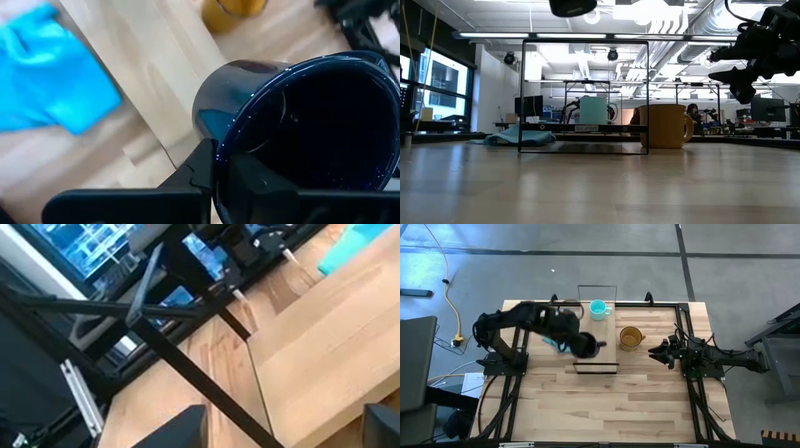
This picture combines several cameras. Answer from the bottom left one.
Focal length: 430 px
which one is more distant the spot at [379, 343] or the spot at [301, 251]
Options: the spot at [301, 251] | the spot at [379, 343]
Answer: the spot at [301, 251]
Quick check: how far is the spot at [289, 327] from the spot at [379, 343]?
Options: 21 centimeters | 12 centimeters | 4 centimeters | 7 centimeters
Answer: 12 centimeters
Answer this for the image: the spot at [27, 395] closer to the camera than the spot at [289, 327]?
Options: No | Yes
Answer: No
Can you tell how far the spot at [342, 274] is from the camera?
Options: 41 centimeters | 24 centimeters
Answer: 41 centimeters
